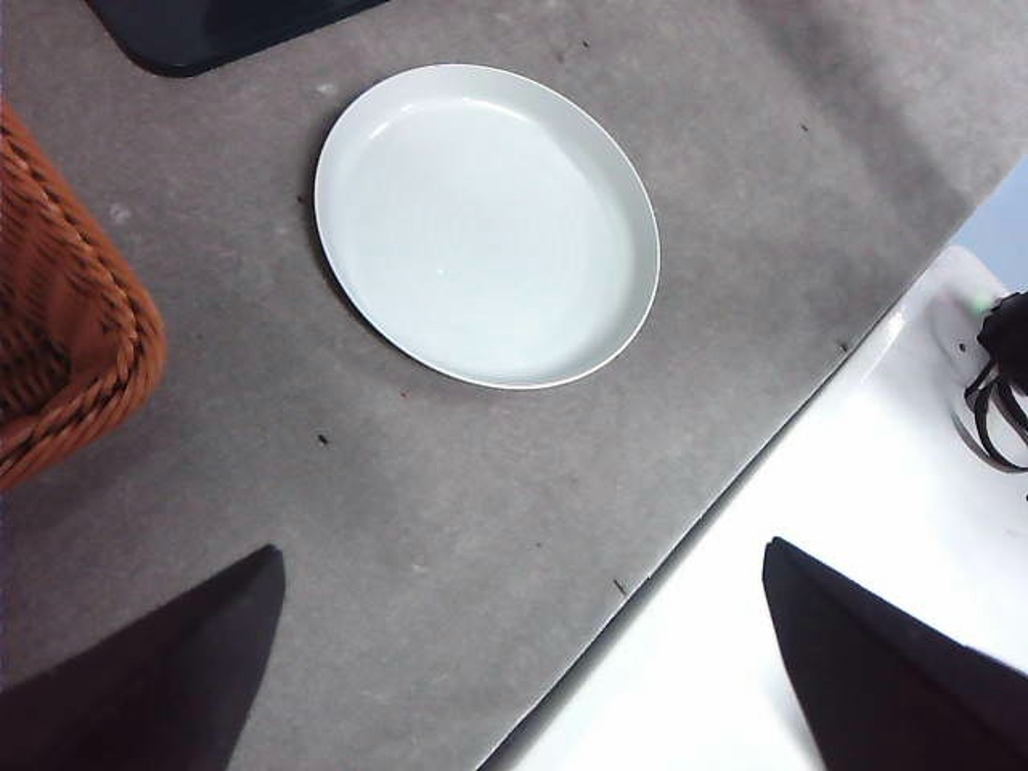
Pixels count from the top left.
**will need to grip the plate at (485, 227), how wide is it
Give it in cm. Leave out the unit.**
18.9

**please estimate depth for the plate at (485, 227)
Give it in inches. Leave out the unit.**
15.5

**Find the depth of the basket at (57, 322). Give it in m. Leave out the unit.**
0.286

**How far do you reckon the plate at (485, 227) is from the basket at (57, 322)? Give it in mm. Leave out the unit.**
204

